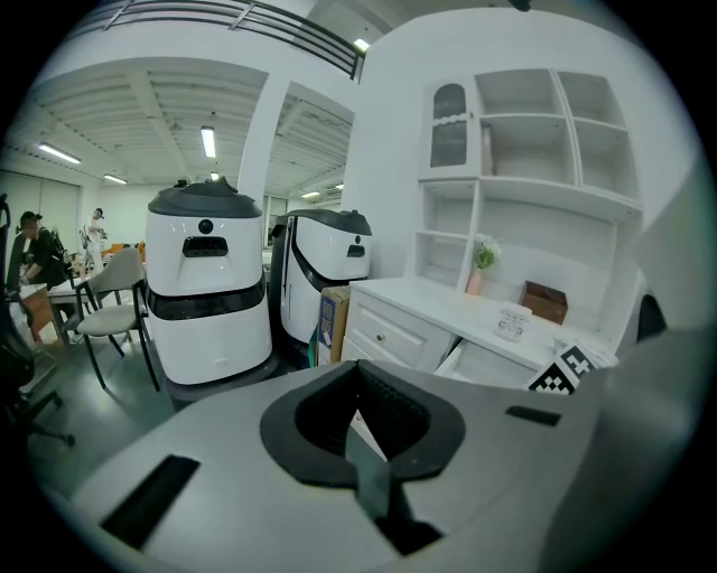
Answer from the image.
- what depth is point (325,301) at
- 73.5 cm.
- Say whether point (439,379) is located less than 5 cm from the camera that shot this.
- Nope.
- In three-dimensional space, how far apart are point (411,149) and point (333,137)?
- 196.9 cm.
